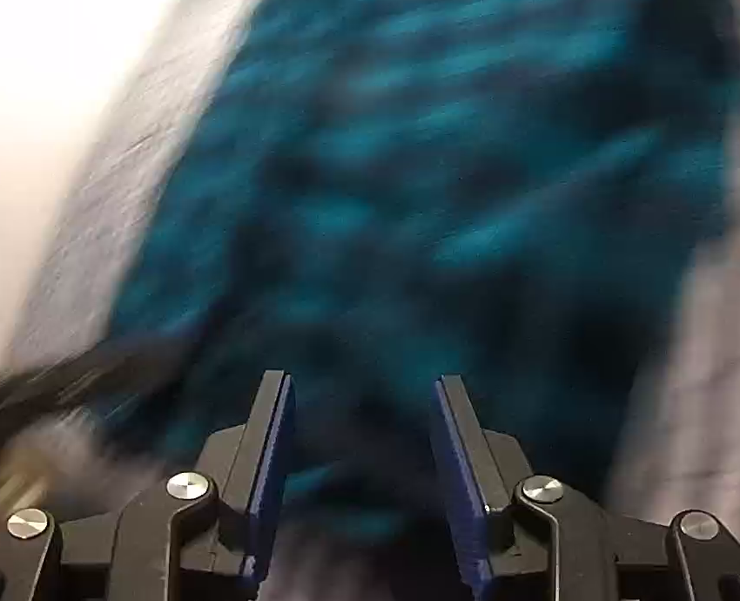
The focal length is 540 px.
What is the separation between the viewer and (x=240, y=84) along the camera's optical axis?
1.388 ft

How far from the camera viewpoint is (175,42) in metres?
0.660

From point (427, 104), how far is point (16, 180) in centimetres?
62.8

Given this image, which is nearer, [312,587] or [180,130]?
[312,587]

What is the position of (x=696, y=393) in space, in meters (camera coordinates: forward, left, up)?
(0.177, -0.126, -0.039)

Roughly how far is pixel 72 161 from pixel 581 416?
0.760 metres

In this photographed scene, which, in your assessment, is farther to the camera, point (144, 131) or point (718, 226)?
point (144, 131)

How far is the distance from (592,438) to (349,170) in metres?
0.199

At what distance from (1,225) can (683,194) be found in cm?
77.3

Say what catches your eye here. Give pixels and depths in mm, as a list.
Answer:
- garment [434,127]: 284 mm

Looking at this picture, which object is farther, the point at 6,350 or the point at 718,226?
the point at 6,350

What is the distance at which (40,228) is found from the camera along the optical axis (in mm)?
662

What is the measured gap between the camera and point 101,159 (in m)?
0.623

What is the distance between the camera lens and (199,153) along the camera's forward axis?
16.15 inches

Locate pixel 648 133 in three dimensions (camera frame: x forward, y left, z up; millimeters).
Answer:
(220, -134, 75)

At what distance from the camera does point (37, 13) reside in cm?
58.0

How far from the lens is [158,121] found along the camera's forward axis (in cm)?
56.1

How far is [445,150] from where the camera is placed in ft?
0.895
